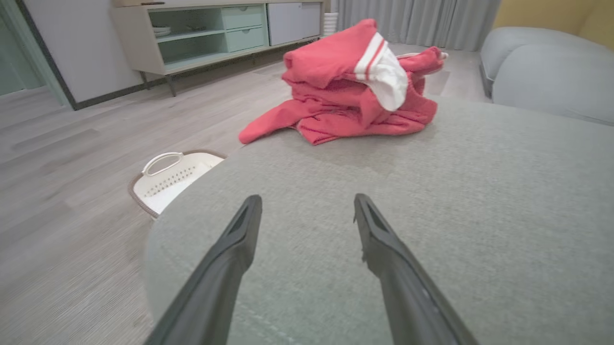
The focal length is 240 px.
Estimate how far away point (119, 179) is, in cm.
84.8
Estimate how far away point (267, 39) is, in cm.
201.1
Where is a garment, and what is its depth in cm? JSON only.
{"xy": [357, 85], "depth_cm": 25.3}
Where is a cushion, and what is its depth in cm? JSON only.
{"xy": [489, 186], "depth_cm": 20.5}
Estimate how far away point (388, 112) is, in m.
0.26
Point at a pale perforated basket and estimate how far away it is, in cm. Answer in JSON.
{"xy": [156, 187], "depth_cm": 63.4}
